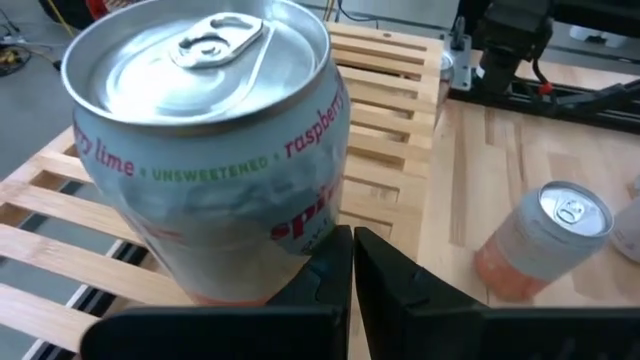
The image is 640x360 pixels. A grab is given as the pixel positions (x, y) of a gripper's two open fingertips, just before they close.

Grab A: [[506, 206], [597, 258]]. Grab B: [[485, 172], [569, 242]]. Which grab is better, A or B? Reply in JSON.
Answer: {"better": "A", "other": "finger_hits_object"}

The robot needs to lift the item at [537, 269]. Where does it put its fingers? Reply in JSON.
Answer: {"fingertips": [[507, 196], [600, 269]]}

